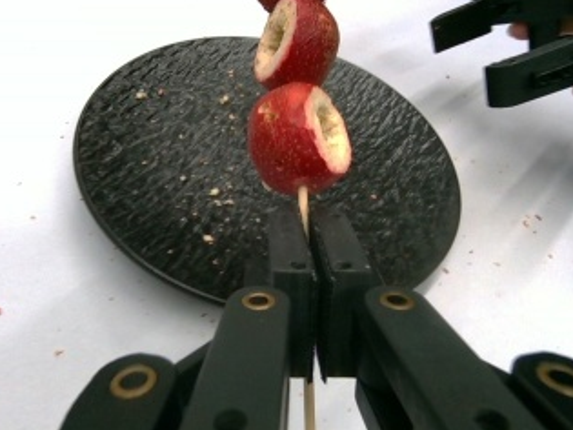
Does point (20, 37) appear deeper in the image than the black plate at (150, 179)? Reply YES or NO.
YES.
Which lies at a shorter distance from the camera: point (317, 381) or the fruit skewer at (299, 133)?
The fruit skewer at (299, 133) is the nearer one.
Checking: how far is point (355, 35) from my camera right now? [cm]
Close to 36.5cm.
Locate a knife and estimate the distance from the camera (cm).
I can't answer that: there isn't a knife in the photo.
